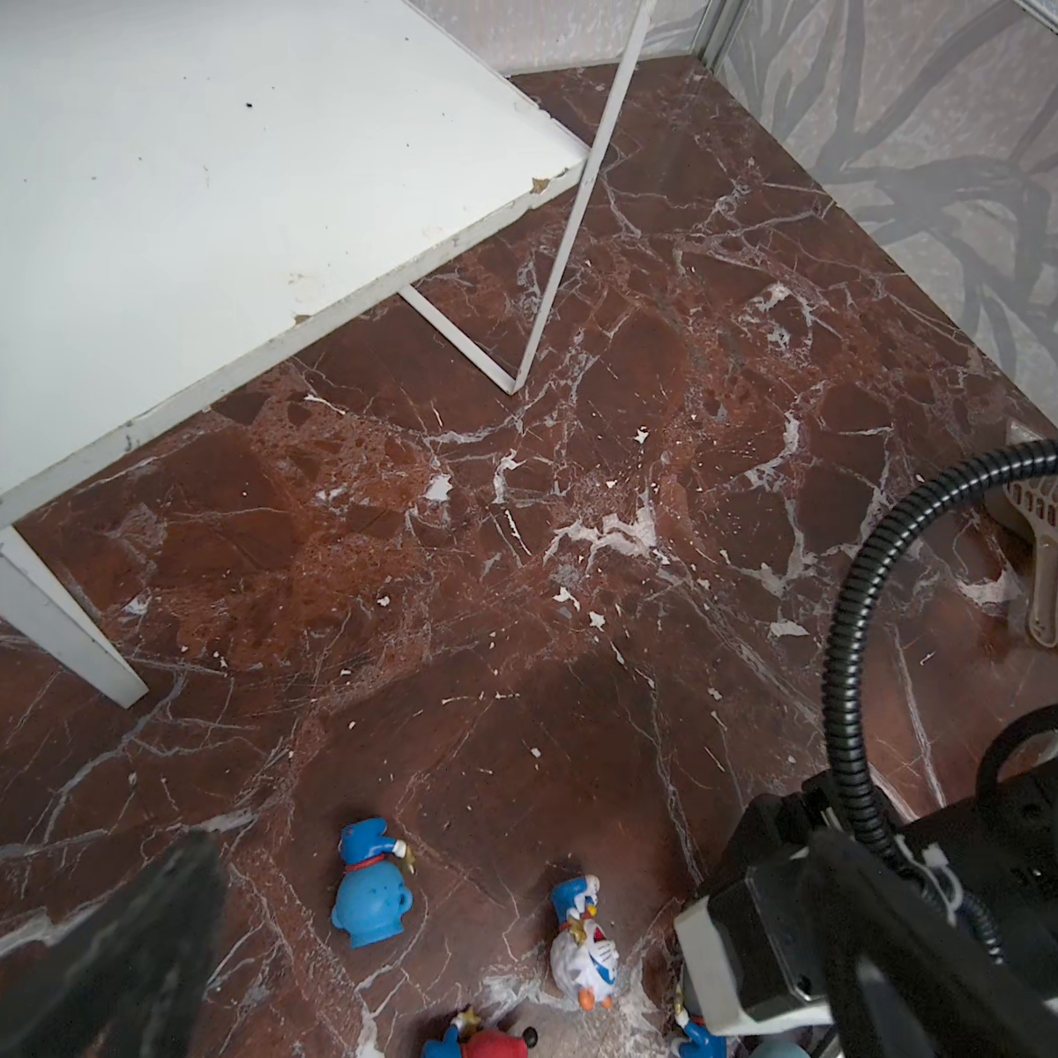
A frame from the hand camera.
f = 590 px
Work out how far the blue toy is from the camera's viewpoint.
Answer:
25.4 cm
How wide must the gripper open to fit around the blue toy?
Answer:
2.9 cm
